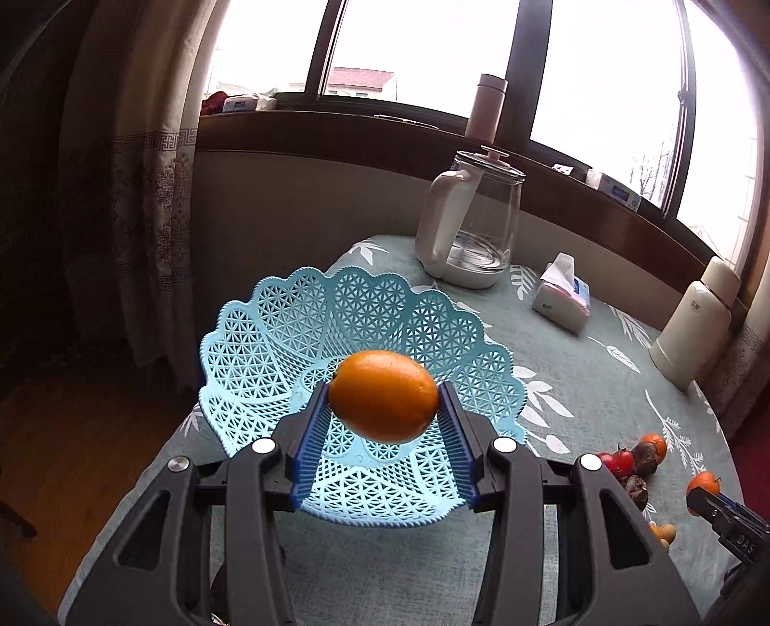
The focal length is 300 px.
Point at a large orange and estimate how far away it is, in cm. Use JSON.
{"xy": [383, 394], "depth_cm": 10.5}
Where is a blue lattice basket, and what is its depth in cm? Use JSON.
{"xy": [271, 346], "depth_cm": 21.0}
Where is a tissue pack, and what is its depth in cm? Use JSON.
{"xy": [562, 298], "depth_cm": 38.4}
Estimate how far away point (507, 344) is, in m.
0.326
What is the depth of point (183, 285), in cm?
74.5
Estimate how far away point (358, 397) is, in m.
0.106
